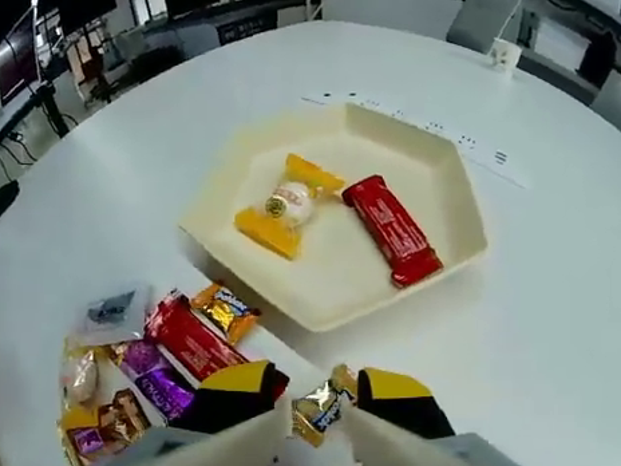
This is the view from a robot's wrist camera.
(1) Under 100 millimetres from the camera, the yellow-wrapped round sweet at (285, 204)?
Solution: No
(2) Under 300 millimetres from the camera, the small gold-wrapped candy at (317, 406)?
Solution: Yes
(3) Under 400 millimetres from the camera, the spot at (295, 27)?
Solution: No
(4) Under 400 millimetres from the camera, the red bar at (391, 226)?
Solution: Yes
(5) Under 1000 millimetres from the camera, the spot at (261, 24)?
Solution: No
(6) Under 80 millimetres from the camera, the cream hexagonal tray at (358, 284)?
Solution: No
